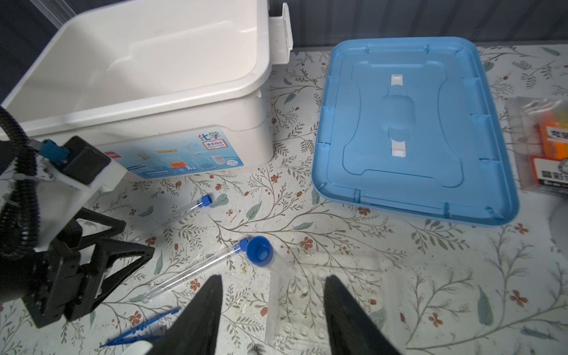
(1) gripper to the blue lid at pixel (411,149): go left or go right?
Solution: right
(2) Give the depth of the blue lid at pixel (411,149) relative to the camera. Report lengths in cm.
Solution: 29.6
